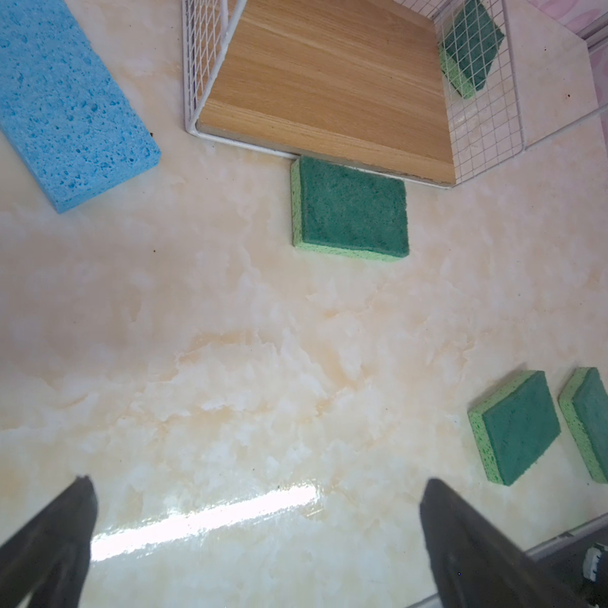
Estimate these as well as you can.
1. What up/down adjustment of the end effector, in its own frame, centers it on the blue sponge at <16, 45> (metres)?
Shift 0.125 metres up.
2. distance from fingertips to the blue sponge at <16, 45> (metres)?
0.268 metres.
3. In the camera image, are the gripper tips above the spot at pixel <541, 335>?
No.
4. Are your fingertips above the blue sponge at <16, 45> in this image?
No.
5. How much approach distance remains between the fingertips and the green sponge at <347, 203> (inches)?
9.2 inches ahead.
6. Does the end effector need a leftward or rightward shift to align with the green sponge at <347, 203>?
right
